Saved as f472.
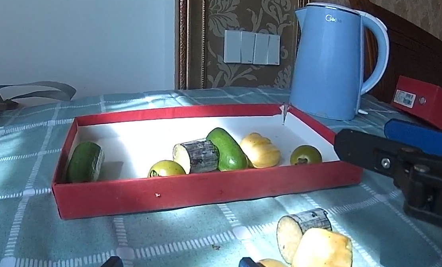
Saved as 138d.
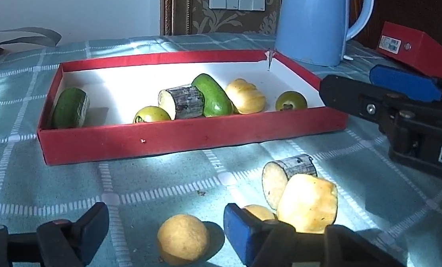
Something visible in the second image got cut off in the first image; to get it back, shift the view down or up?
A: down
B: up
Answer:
A
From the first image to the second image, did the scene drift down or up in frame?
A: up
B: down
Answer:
A
